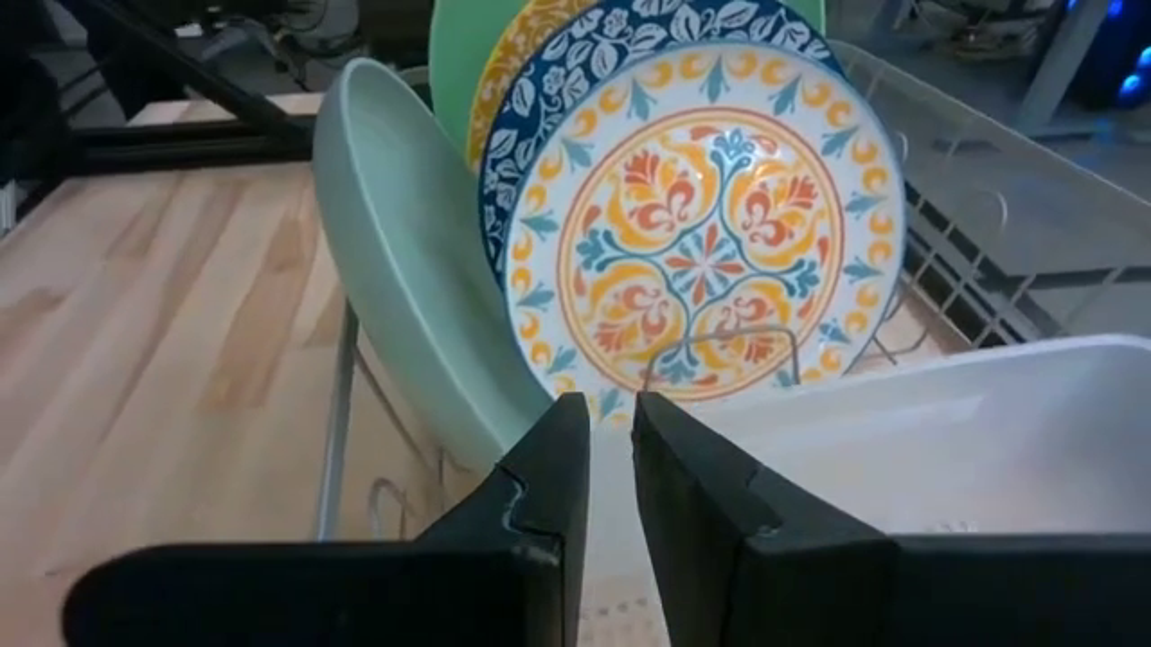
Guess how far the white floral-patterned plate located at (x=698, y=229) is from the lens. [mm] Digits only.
285
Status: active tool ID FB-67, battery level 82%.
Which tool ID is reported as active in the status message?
The active tool ID is FB-67.
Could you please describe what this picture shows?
The picture shows a dark two-fingered gripper in front of a wire dish rack on a wooden surface, with several colourful dishes standing upright in the rack and a white container nearby.
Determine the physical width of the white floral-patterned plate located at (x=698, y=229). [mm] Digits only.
136
